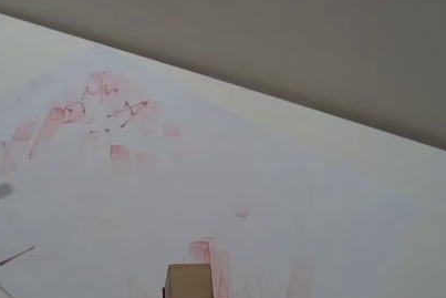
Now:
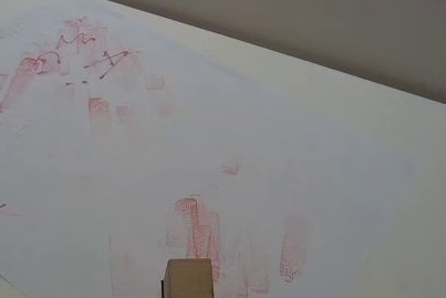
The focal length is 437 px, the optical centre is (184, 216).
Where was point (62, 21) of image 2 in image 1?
[87, 73]
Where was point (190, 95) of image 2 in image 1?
[204, 143]
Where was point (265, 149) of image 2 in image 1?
[273, 194]
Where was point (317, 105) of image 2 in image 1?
[322, 153]
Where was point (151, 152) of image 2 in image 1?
[167, 197]
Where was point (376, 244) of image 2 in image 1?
[377, 286]
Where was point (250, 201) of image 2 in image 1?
[259, 244]
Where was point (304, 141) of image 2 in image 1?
[310, 187]
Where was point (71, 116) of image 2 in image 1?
[94, 163]
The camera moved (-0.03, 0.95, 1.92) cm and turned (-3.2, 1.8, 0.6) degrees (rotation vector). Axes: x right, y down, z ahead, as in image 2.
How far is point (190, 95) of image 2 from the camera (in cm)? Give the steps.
Same point in image 1: (204, 143)
Lens distortion: small
Corrected for the turn = (204, 143) rotated by (3.2, -1.8, -0.6) degrees = (189, 118)
Shift in y = 118 - 95 = 23 px
Pixels from centre = 118 - 216 = -98 px
Depth = (focal length * move down - pixels from centre * move ahead) / shift = (437 * 0.95 - (-98) * 1.92) / 23 = (415.15 - (-188.16)) / 23 = 603.31 / 23 = 26.2 cm
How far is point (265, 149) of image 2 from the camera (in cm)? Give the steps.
Same point in image 1: (273, 194)
Lens distortion: small
Corrected for the turn = (273, 194) rotated by (3.2, -1.8, -0.6) degrees = (259, 169)
Shift in y = 169 - 149 = 20 px
Pixels from centre = 169 - 216 = -47 px
Depth = (focal length * move down - pixels from centre * move ahead) / shift = (437 * 0.95 - (-47) * 1.92) / 20 = (415.15 - (-90.24)) / 20 = 505.39 / 20 = 25.3 cm
